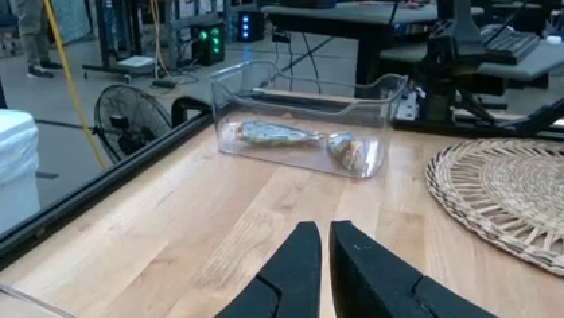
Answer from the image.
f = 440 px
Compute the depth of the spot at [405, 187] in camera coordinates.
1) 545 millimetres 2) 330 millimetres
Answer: 1)
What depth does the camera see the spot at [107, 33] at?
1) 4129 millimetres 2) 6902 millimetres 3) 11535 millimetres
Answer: 1)
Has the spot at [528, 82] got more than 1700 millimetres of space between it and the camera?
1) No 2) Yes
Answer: 1)
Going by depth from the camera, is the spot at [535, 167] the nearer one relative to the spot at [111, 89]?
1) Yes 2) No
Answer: 1)
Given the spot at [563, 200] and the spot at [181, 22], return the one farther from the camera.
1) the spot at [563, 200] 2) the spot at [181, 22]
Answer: 2)
